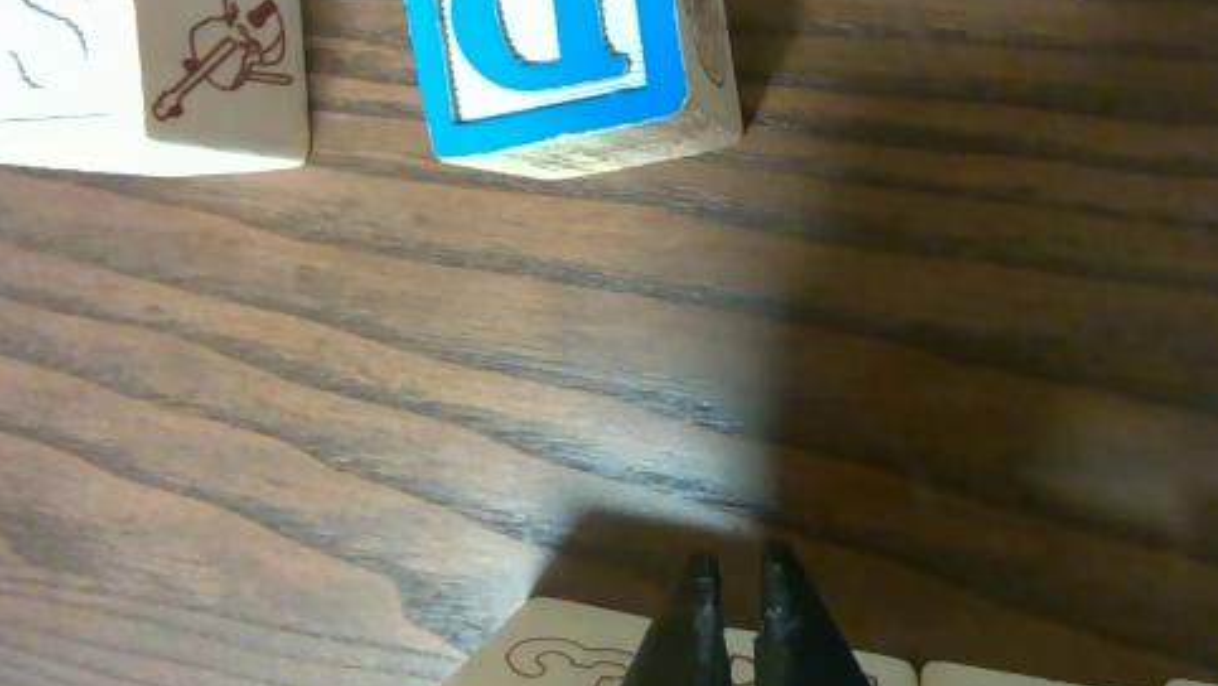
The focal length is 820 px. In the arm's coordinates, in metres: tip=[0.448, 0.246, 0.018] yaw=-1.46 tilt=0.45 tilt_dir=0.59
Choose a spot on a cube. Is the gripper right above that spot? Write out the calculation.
Cube: pixel (122, 31)
Going straight down, the gripper lands at: (751, 556)
Gap right in the picture ~ -0.071 m
Gap up in the picture ~ 0.068 m
Picture right, in the arm's axes = (cos(yaw), sin(yaw)) = (cos(-1.46), sin(-1.46)) = (0.111, -0.994)
Picture up, in the arm's axes = (-sin(yaw), cos(yaw)) = (0.994, 0.111)
Move = gap right * picture right + gap up * picture up = -0.071 * (0.111, -0.994) + 0.068 * (0.994, 0.111) = (0.060, 0.078) m
Goal = tip + move = (0.448, 0.246) + (0.060, 0.078) = (0.508, 0.324) m
Length of the move = sqrt(0.060**2 + 0.078**2) = 0.098 m
Lined up (within 0.02 m)? 0.098 >= 0.02, so no
